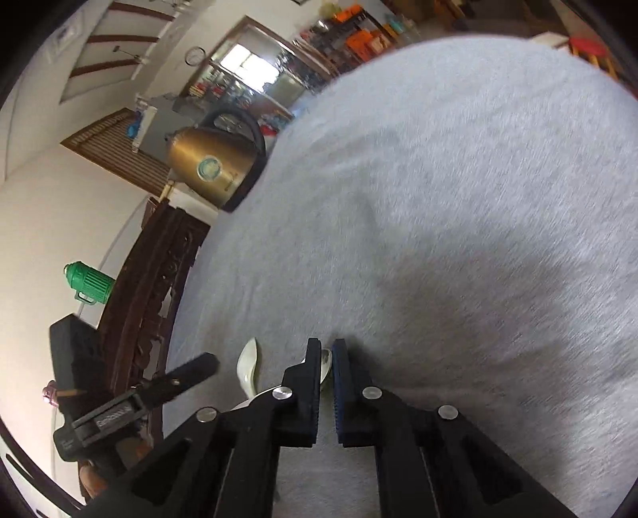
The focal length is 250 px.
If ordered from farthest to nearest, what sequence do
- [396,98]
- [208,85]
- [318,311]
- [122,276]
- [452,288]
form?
[208,85] → [122,276] → [396,98] → [318,311] → [452,288]

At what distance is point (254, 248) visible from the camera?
0.293 m

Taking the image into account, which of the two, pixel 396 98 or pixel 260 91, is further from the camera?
pixel 260 91

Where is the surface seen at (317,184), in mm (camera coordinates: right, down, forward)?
(-6, -99, 238)

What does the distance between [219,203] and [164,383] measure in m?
0.433

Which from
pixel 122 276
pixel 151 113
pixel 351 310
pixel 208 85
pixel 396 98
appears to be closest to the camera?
pixel 351 310

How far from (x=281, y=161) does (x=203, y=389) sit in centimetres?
37.1

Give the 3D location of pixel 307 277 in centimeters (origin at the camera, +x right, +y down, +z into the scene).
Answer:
(-1.2, -0.2, 18.4)

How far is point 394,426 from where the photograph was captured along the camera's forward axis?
0.205ft

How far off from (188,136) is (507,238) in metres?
0.522

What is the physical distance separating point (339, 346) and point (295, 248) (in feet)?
0.388

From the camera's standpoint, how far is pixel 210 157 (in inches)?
15.36

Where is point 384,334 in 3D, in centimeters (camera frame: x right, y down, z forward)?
(3.0, 2.7, 11.6)

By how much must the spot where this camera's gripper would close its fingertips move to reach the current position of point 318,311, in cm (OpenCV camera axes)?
(-0.4, -1.7, 3.0)

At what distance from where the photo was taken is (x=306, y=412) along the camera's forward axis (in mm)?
75

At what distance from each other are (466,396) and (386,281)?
7.2 centimetres

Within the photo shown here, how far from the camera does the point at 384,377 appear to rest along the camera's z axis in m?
0.106

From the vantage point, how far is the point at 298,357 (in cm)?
15.5

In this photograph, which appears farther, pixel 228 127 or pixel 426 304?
pixel 228 127

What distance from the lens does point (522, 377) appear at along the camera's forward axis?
62mm

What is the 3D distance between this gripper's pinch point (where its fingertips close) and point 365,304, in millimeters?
33

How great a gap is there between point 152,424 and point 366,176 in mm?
624

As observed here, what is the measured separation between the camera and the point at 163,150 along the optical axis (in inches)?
82.91

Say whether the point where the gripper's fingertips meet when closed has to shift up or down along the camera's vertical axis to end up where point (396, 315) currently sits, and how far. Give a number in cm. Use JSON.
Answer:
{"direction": "up", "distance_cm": 2.0}

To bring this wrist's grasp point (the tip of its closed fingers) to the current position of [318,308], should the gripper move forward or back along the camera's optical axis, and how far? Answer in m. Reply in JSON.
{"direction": "forward", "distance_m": 0.031}

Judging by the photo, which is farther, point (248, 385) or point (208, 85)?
point (208, 85)

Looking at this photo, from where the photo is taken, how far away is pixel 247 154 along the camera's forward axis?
0.427 m
